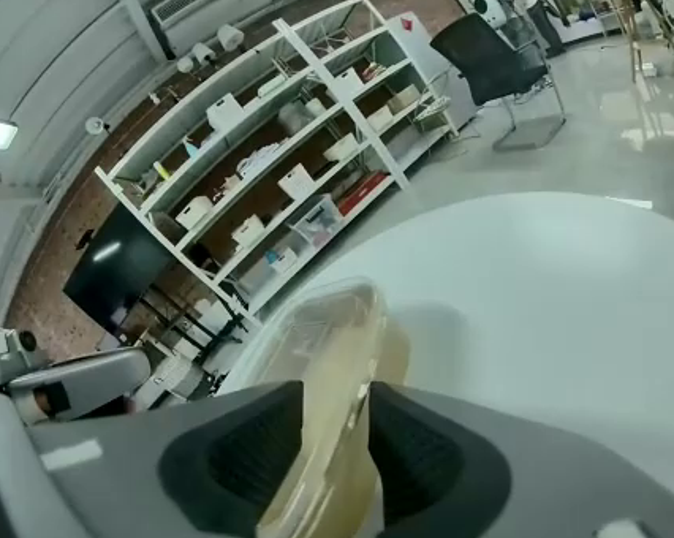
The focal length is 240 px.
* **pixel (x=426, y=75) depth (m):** 2.0
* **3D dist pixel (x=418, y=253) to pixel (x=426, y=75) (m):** 2.8
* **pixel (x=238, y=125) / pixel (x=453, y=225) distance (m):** 2.0
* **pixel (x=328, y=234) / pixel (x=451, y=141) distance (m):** 1.7
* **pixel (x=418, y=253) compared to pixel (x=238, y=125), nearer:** pixel (x=418, y=253)
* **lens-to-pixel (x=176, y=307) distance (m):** 2.1
